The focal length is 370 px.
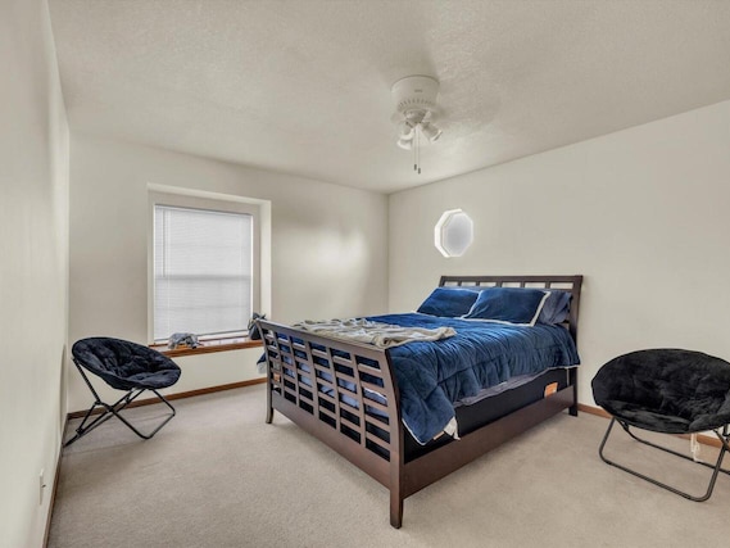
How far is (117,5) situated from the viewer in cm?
175

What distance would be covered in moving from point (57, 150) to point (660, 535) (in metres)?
3.87

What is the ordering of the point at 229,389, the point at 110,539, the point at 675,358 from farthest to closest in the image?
the point at 229,389 > the point at 675,358 > the point at 110,539

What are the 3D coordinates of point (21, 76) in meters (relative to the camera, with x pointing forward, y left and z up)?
(1.24, 1.11, 0.64)

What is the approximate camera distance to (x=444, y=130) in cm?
307

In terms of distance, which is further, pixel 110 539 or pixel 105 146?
pixel 105 146

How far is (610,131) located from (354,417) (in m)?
3.13

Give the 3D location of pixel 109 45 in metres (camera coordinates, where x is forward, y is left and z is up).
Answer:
(2.05, 1.38, 1.24)

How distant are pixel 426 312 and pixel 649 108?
2539mm

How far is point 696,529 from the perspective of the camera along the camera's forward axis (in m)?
1.72

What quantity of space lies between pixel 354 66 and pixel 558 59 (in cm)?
117

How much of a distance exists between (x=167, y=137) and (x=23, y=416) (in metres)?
2.74

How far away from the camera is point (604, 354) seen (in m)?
3.14

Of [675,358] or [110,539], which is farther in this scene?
[675,358]

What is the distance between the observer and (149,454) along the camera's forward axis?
8.33 feet

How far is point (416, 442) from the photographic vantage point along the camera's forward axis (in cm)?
195

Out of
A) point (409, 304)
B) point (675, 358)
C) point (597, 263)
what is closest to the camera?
point (675, 358)

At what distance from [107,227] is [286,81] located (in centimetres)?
226

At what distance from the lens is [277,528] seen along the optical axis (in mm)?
1810

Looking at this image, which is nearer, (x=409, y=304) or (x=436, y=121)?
(x=436, y=121)

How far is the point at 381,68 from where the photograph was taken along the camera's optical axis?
217cm

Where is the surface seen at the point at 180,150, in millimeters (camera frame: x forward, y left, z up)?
(3675, 1806, 1210)

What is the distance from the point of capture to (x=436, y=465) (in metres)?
2.00
